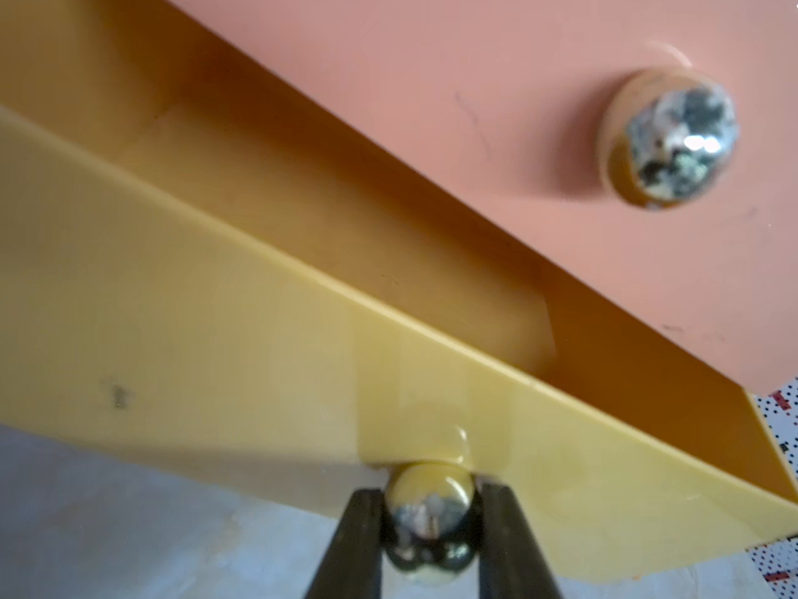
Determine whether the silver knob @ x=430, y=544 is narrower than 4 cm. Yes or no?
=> Yes.
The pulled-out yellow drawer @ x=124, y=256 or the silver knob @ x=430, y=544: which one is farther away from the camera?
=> The silver knob.
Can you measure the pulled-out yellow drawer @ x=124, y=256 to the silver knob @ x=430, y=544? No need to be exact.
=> 7 cm.
